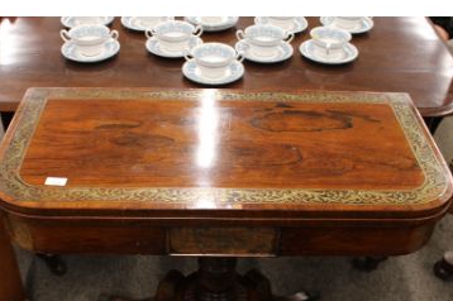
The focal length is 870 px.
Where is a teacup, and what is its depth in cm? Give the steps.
Pixel: (89, 38)
Endpoints: (62, 38), (117, 38)
Size in pixels = 117 − 62 = 55 px
Actual size ≈ 14.1 cm
Depth = focal length × actual size ÷ size in pixels = 870 × 14.1 ÷ 55 = 223.0 cm
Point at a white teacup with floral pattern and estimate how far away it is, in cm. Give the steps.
Pixel: (263, 39)
Endpoints: (237, 37), (291, 39)
Size in pixels = √((291 − 237)² + (39 − 37)²) = 54 px
Actual size ≈ 14.3 cm
Depth = focal length × actual size ÷ size in pixels = 870 × 14.3 ÷ 54 = 230.4 cm
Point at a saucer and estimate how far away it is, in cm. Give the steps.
Pixel: (200, 79)
Endpoints: (184, 72), (242, 73)
Size in pixels = √((242 − 184)² + (73 − 72)²) = 58 px
Actual size ≈ 14.7 cm
Depth = focal length × actual size ÷ size in pixels = 870 × 14.7 ÷ 58 = 220.5 cm
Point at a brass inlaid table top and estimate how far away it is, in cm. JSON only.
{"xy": [217, 199], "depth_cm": 174.1}
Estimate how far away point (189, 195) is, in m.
1.747
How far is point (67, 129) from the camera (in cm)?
189.6
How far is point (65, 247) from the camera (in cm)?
178.6
